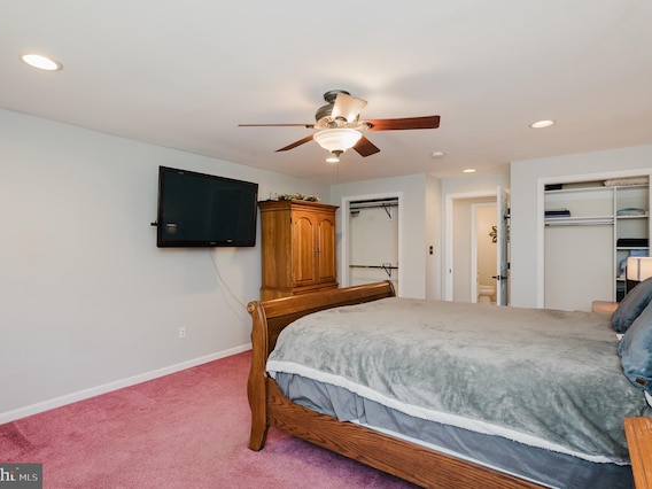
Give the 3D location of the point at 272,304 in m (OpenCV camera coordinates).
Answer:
(-0.35, 0.40, 2.49)

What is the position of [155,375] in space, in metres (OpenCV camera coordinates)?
(-1.75, 1.35, 3.85)

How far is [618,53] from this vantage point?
6.50 feet

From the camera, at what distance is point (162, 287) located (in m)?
3.94

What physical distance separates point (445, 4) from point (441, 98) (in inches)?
40.7

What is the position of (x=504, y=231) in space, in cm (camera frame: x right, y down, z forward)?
(209, -15, 436)

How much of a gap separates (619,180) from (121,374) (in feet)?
18.2

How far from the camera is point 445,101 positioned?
8.71 ft

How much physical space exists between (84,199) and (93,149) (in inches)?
18.0

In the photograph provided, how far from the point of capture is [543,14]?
167 centimetres

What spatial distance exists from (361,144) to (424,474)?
6.86ft

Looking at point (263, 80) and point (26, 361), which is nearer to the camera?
point (263, 80)

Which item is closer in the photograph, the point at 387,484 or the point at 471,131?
the point at 387,484

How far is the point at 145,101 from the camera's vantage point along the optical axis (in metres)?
2.70

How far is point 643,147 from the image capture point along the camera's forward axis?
147 inches

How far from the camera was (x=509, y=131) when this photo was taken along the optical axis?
3.30 meters

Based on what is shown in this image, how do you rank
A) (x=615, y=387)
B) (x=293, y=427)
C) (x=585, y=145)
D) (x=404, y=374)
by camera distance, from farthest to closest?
1. (x=585, y=145)
2. (x=293, y=427)
3. (x=404, y=374)
4. (x=615, y=387)

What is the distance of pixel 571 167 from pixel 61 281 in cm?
514

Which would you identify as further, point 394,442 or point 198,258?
point 198,258

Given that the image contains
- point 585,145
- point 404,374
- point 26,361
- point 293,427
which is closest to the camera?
point 404,374

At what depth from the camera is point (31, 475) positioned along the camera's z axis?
2.22 metres

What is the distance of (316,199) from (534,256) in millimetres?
2760

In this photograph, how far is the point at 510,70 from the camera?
2.19 meters
